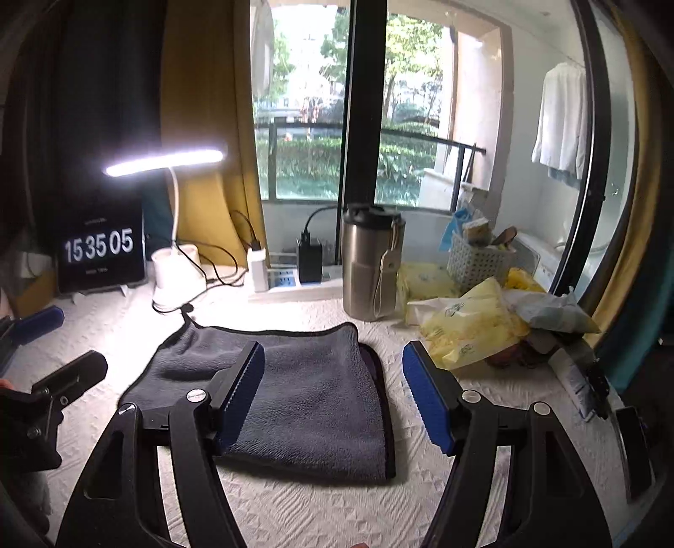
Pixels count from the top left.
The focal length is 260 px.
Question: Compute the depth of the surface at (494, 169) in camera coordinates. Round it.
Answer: Approximately 170 centimeters.

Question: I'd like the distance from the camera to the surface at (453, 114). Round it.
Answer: About 206 centimeters from the camera.

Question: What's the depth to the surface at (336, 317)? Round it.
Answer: It's 40 centimeters away.

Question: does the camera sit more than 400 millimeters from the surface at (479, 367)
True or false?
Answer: False.

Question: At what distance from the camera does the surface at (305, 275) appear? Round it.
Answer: I'd estimate 43 centimeters.

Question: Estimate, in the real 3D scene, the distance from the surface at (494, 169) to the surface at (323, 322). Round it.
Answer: Approximately 210 centimeters.

